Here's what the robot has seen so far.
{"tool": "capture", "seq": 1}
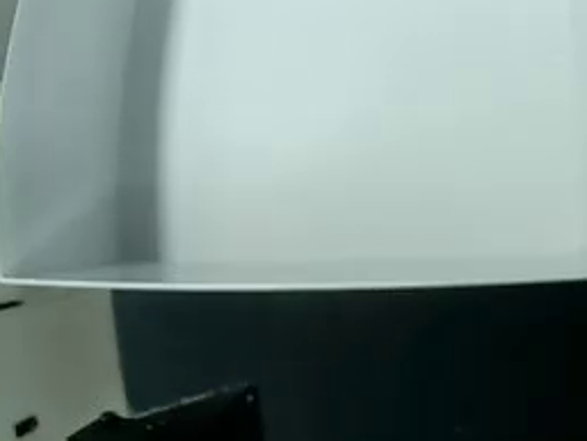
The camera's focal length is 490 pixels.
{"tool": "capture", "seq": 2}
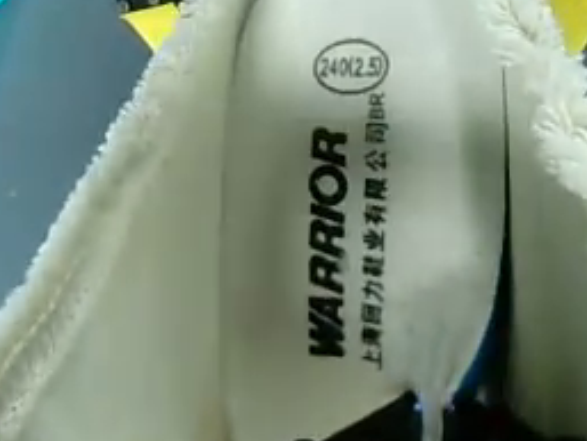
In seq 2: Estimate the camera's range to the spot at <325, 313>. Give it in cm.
Approximately 10.1 centimetres
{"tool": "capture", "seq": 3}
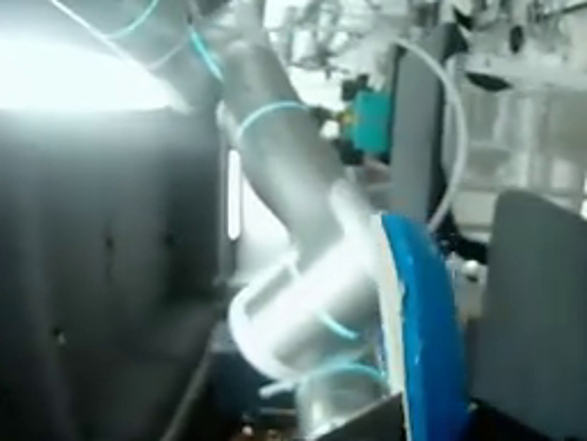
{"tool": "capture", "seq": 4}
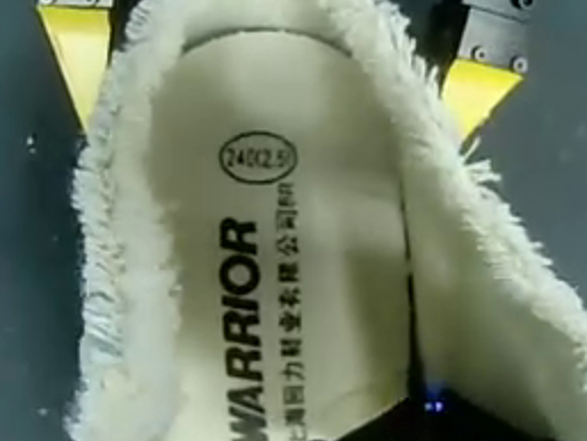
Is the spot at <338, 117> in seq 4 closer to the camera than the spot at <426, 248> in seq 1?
Yes
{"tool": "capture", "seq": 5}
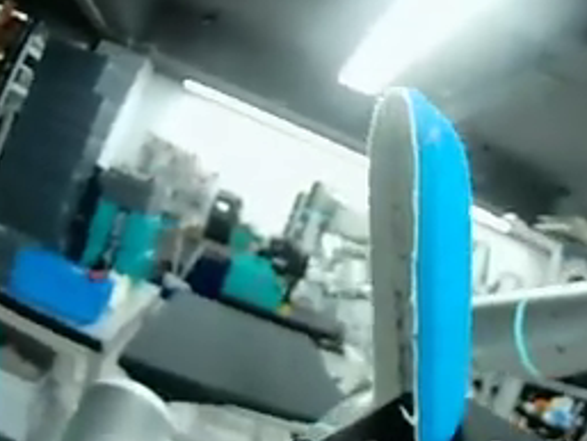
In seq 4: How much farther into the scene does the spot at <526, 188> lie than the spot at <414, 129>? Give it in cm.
Approximately 4.7 centimetres
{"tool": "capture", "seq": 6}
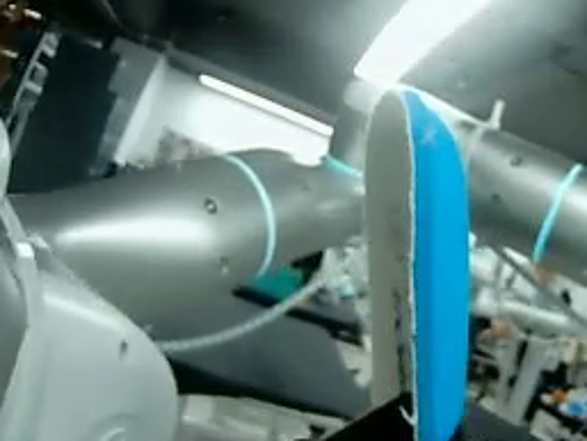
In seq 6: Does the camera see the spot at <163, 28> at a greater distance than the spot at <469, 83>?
Yes
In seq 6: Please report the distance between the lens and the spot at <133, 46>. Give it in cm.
Approximately 480.7 centimetres
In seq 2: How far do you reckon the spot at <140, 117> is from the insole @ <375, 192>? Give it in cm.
Approximately 4.9 centimetres
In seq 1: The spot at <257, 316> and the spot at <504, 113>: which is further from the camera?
The spot at <257, 316>
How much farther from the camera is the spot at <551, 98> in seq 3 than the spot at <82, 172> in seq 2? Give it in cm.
171.1 centimetres
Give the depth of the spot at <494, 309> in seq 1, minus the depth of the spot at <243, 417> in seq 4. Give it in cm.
21.1 centimetres
